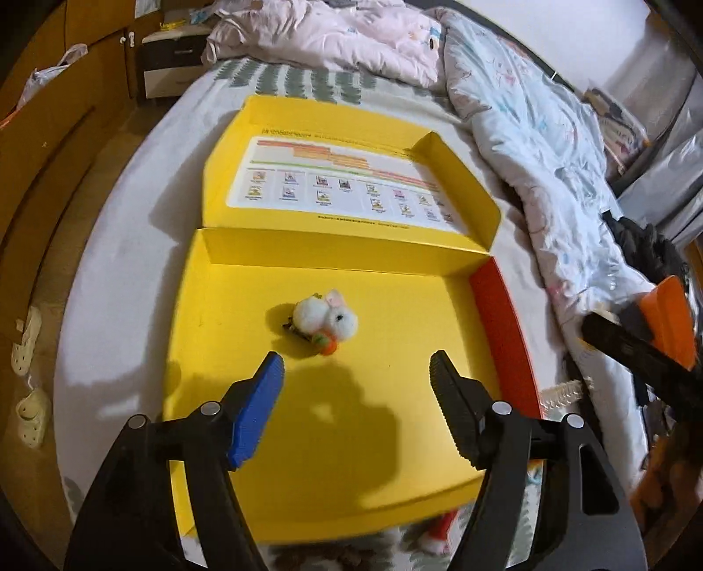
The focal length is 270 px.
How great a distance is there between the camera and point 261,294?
25.6cm

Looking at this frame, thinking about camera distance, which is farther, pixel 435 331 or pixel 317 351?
pixel 435 331

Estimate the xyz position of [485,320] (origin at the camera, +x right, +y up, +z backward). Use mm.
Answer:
(164, -43, -306)

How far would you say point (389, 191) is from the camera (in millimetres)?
322

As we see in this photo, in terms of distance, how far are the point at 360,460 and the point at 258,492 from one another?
9.3 cm

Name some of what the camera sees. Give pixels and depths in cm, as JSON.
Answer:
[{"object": "yellow box", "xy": [246, 483], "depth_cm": 16.6}]

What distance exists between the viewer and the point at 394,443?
21.4cm

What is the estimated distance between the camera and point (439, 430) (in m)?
0.230

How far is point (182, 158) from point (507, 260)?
519mm

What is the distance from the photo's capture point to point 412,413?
233mm

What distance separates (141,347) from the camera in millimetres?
188

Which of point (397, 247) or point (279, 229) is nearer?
point (279, 229)

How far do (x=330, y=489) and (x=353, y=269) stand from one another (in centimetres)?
22.3

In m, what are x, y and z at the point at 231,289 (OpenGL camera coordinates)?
(-0.120, -0.003, -0.250)

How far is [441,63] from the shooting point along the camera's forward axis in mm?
634

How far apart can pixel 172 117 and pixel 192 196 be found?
0.268m

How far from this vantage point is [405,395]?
0.240 m

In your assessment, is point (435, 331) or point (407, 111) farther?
point (407, 111)
